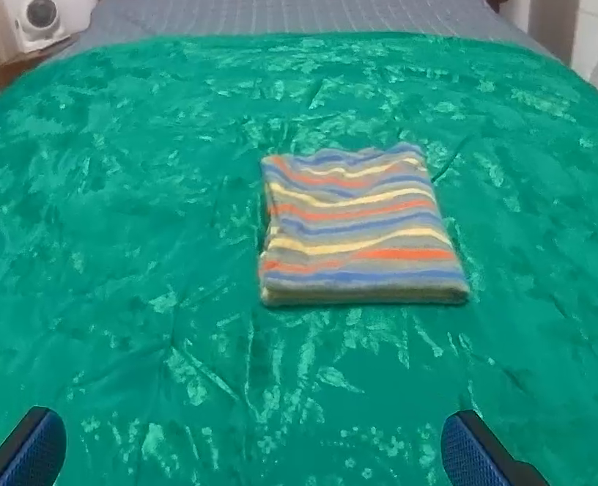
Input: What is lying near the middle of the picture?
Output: It is a folded cloth with colourful stripes.
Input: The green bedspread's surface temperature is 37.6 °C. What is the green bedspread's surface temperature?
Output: 37.6 °C
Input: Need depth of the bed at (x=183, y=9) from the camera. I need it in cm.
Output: Roughly 131.8 centimetres.
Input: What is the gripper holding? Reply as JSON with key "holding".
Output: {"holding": null}
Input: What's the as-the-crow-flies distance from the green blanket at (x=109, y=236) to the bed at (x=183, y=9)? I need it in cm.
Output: Roughly 116.6 centimetres.
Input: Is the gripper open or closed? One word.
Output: Open
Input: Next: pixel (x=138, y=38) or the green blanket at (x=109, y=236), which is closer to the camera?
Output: The green blanket at (x=109, y=236).
